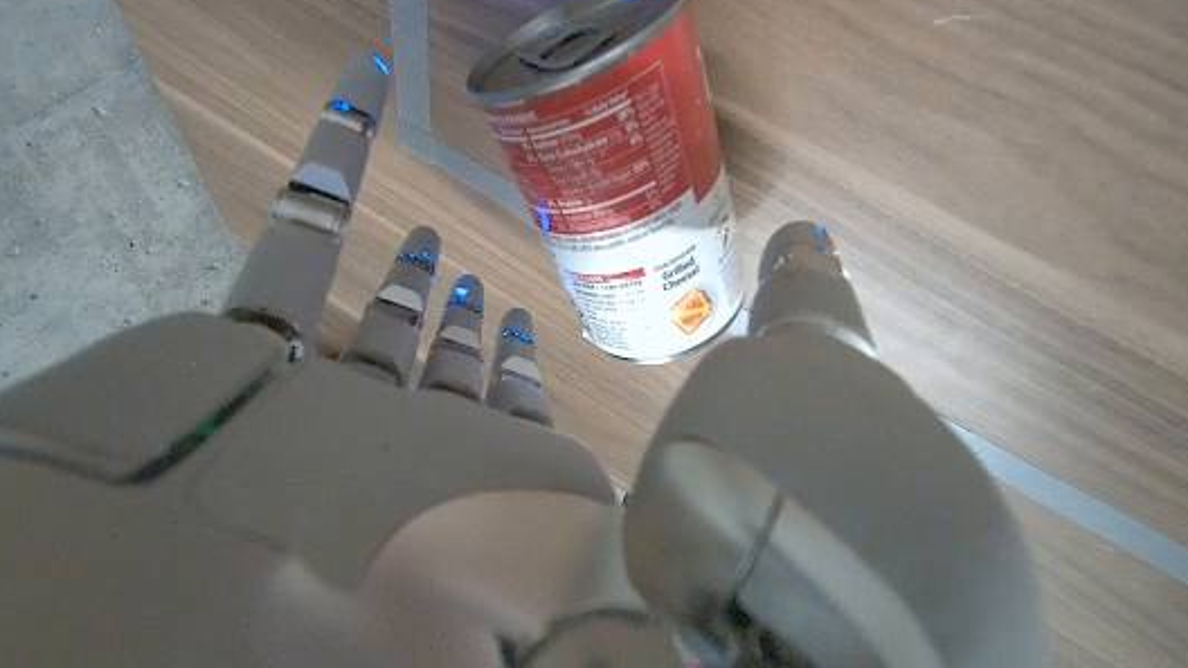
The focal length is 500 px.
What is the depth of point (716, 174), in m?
0.152
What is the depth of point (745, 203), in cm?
19.5
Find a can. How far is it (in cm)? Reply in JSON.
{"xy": [592, 93], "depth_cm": 12.4}
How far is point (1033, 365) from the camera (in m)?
0.184
